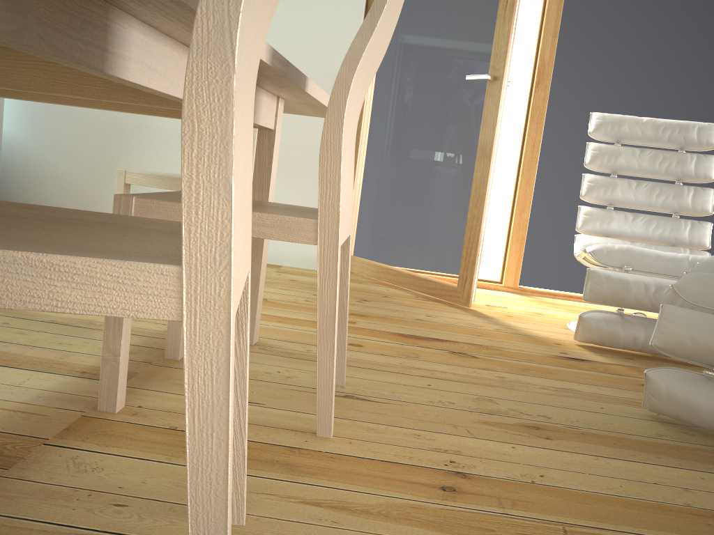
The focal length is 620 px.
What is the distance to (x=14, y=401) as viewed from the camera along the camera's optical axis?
124cm

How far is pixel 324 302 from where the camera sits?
1.22 m

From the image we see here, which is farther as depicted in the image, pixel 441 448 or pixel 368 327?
pixel 368 327

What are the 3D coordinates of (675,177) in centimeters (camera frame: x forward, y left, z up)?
(283, -146, 33)

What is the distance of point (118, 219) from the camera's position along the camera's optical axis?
0.81 metres

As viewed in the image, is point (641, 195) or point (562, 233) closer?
point (641, 195)

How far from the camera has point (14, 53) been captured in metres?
1.41

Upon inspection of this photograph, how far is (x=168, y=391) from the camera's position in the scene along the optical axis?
139cm

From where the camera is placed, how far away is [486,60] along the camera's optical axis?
8.80 feet

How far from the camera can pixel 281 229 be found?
1.20 m

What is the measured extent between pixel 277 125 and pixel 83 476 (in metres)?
1.05

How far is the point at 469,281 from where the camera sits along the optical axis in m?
2.72

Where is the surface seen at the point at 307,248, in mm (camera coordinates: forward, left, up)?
(3291, 262, 3)

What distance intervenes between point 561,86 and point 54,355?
275cm

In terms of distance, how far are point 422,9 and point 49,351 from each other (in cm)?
227

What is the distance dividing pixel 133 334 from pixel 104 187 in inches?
71.0

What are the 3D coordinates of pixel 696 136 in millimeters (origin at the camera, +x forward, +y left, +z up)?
(2814, -1547, 514)

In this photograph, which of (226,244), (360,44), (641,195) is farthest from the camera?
(641,195)

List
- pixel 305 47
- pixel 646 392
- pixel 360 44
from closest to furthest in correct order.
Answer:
pixel 360 44
pixel 646 392
pixel 305 47

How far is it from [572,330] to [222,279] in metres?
2.31

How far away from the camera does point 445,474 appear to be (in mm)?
1161

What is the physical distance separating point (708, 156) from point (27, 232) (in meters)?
2.92

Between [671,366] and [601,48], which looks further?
[601,48]
